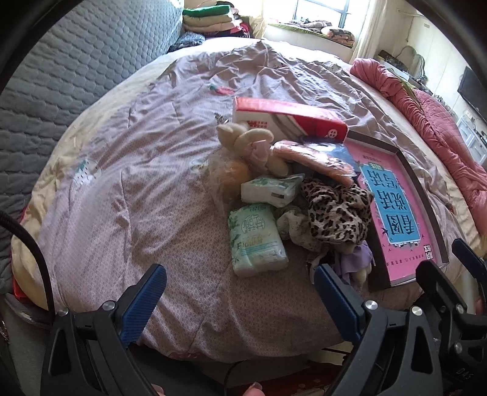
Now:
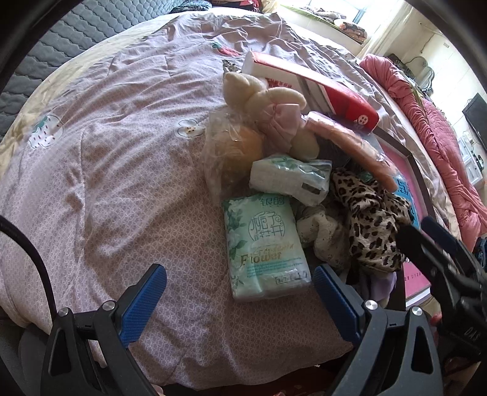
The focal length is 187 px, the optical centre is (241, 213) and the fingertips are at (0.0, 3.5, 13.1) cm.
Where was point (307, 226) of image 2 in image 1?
[281, 221]
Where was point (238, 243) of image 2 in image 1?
[235, 236]
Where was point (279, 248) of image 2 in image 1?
[261, 236]
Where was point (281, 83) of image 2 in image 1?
[258, 122]
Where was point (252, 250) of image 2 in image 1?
[243, 239]
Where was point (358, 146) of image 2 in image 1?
[312, 159]
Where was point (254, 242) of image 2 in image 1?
[245, 234]
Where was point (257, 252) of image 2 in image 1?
[247, 240]
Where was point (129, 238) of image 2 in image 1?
[165, 240]
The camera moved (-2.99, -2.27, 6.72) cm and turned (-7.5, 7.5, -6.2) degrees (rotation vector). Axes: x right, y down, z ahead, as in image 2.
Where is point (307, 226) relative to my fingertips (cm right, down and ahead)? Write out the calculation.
In image 1: (281, 221)
Lens distortion: small
With the camera's turn undone = (281, 221) rotated by (7.5, -7.5, 6.2) degrees = (256, 199)
Disparity in x = 256 - 307 = -51 px
Pixels from centre = 256 - 241 = 15 px
Depth = (focal length * move right - pixels from centre * move ahead) / disparity = (187 * (-2.99) - 15 * 6.72) / (-51) = (-559.13 - 100.8) / (-51) = -659.93 / (-51) = 12.9 cm
Right of the camera ≈ 4.7 cm
Down from the camera ≈ 1.0 cm
Offset = (right, down, depth) - fingertips = (4.7, 1.0, 12.9) - (0.0, 3.5, 13.1) = (4.7, -2.5, -0.2) cm
Would the fingertips close on that exact spot? no
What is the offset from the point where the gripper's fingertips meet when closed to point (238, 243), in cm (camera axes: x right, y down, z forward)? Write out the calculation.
In image 1: (235, 236)
Lens distortion: small
With the camera's turn undone = (235, 236) rotated by (7.5, -7.5, 6.2) degrees = (209, 209)
Disparity in y = 209 - 243 = -34 px
Pixels from centre = 209 - 213 = -4 px
Depth = (focal length * move down - pixels from centre * move ahead) / disparity = (187 * (-2.27) - (-4) * 6.72) / (-34) = (-424.49 - (-26.88)) / (-34) = -397.61 / (-34) = 11.7 cm
Right of the camera = (x - centre x) * depth / focal length = (238 - 241) * 11.7 / 187 = -0.2 cm
Down from the camera = (y - centre y) * depth / focal length = (243 - 213) * 11.7 / 187 = 1.9 cm
Offset = (right, down, depth) - fingertips = (-0.2, 1.9, 11.7) - (0.0, 3.5, 13.1) = (-0.2, -1.6, -1.4) cm
Would the fingertips close on that exact spot? no
